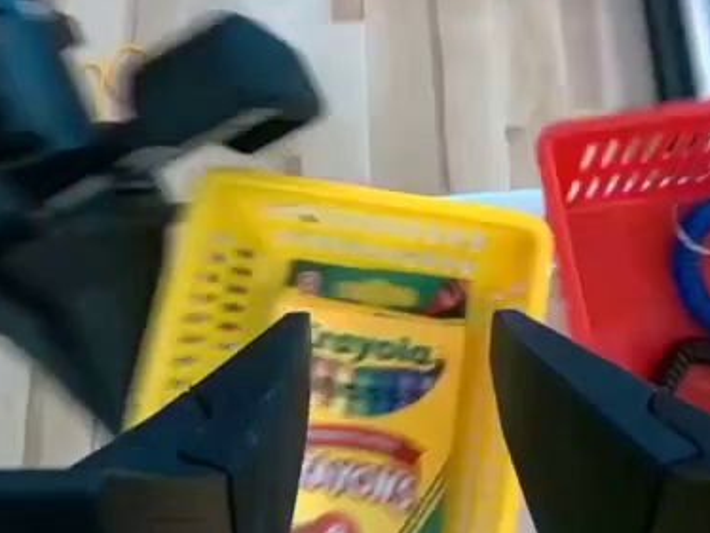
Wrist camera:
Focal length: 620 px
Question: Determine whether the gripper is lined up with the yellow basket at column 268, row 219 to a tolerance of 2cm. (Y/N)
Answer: N.

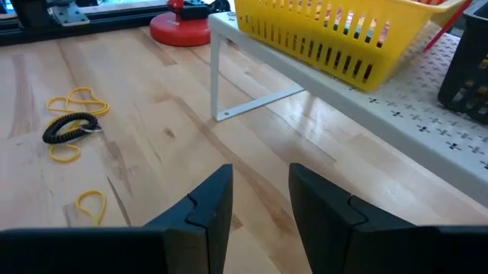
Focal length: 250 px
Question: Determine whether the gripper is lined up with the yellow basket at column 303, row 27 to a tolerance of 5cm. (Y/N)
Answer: N.

